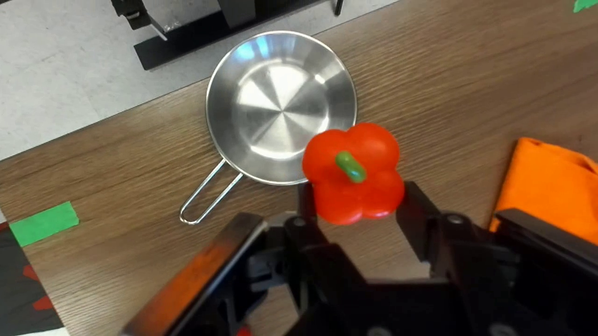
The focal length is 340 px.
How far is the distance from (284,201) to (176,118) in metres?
0.130

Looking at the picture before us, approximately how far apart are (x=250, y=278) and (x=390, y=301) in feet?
0.162

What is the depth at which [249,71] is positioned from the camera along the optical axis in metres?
0.315

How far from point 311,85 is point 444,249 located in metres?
0.241

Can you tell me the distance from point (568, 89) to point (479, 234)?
0.324 m

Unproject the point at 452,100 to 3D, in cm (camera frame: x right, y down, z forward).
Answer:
(15.3, -6.8, 34.1)

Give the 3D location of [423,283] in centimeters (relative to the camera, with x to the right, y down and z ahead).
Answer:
(3.5, 3.3, 9.7)

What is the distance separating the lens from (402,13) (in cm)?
32.6

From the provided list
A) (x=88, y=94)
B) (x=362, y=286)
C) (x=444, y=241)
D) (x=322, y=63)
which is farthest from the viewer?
(x=88, y=94)

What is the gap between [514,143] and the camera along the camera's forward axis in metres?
0.351

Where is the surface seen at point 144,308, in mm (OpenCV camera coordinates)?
(-38, 35, 85)

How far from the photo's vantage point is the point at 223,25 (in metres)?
0.926

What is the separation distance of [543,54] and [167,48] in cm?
86.0

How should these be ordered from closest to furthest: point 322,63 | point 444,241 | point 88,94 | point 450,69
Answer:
point 444,241
point 322,63
point 450,69
point 88,94

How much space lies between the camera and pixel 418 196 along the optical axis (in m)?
0.150

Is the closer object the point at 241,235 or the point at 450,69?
the point at 241,235

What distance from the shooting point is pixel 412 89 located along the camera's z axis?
1.102 ft

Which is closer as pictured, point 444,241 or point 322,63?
point 444,241

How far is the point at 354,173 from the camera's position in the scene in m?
0.139

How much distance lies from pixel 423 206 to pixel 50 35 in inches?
44.36

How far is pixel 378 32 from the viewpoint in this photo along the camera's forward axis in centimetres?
32.6

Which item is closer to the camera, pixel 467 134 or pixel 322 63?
pixel 322 63

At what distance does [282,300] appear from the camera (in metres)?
0.357
